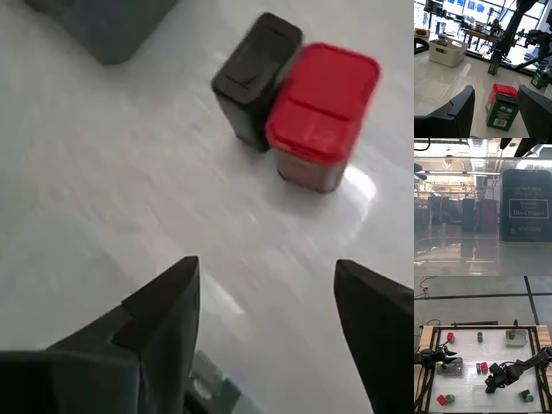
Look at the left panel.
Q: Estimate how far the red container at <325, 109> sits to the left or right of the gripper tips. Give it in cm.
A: Something like 4 cm right.
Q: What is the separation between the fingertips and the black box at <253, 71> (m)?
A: roughly 0.14 m
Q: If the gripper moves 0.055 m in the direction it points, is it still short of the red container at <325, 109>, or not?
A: Yes
